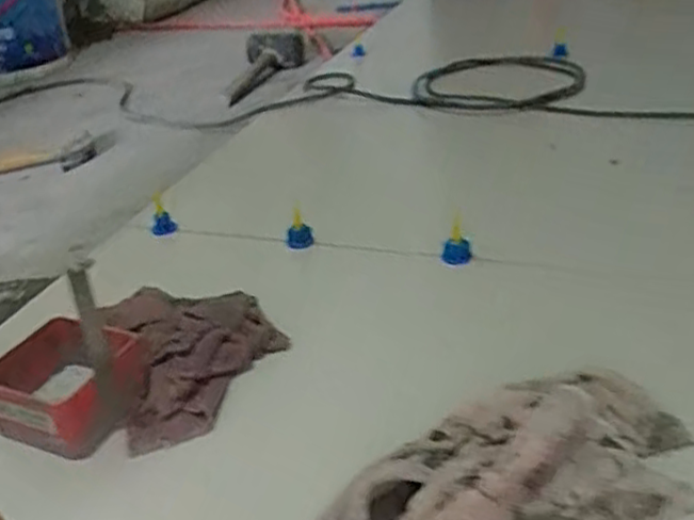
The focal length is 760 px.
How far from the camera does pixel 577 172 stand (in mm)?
1024

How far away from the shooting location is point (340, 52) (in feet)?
4.59

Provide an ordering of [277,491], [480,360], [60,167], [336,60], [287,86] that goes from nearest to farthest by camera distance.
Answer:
[277,491], [480,360], [60,167], [287,86], [336,60]

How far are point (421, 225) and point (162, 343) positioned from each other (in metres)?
0.65

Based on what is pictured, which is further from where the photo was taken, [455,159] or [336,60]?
[336,60]

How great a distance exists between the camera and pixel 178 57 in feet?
5.07

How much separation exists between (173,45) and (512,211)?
0.81m

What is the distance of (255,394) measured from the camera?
1059 millimetres

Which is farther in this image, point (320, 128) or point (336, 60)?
point (336, 60)

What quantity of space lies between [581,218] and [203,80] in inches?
30.79

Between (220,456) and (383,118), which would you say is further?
(383,118)

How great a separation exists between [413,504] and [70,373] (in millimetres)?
339

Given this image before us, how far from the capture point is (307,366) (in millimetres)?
1034

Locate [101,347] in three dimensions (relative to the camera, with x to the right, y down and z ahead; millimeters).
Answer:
(-198, 71, 604)

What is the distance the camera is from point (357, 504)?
1.555 ft

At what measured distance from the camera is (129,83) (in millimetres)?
1538

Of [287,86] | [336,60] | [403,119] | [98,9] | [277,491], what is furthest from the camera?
[98,9]

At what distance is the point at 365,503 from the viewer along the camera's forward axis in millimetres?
474

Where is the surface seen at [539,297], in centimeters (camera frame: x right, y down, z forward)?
(20.2, 4.0, 80.2)

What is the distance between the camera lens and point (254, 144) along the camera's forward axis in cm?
137.4

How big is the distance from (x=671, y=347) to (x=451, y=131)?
1.214 feet

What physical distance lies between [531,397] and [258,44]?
1.05 meters

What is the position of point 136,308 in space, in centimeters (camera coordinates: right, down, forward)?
(-19.1, 4.4, 68.3)
